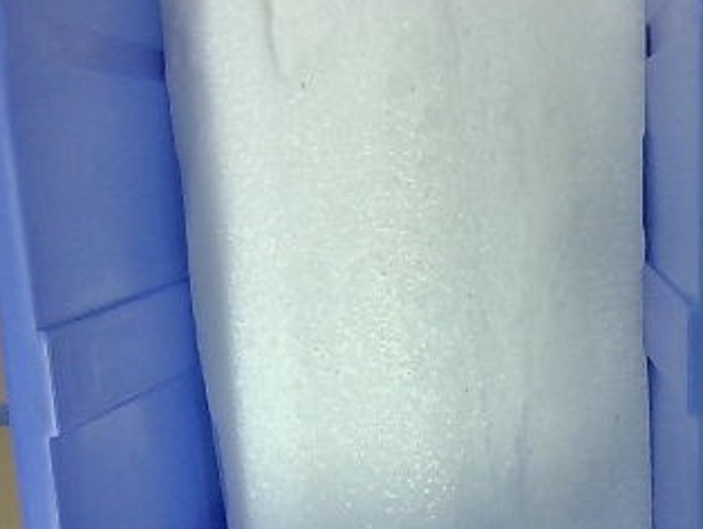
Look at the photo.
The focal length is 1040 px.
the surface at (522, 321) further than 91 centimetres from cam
nope
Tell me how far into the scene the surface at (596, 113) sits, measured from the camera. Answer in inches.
Approximately 14.6 inches.
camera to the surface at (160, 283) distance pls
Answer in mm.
Depth: 382 millimetres.
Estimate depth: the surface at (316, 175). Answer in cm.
It's roughly 39.0 centimetres from the lens.
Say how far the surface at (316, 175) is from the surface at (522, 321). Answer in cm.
Estimated: 9.2 centimetres.
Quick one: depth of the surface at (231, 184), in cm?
That's 39.5 centimetres.
